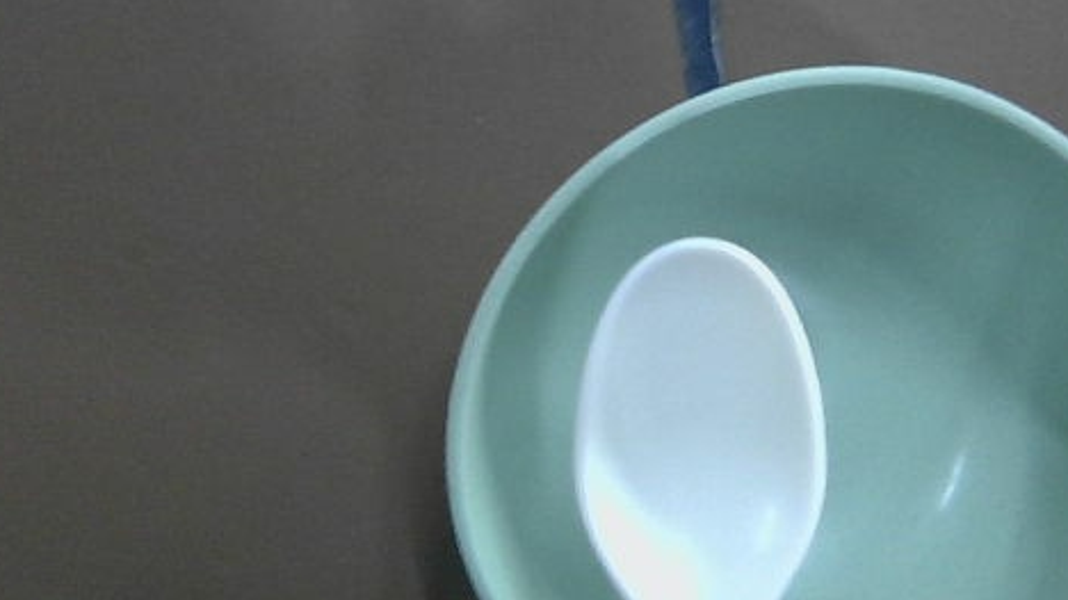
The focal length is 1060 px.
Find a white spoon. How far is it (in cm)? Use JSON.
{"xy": [699, 430], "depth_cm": 15.7}
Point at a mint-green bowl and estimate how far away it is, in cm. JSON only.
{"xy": [982, 290], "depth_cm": 22.5}
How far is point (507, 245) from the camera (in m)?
0.239
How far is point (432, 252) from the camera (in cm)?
23.9
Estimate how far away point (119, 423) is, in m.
0.243
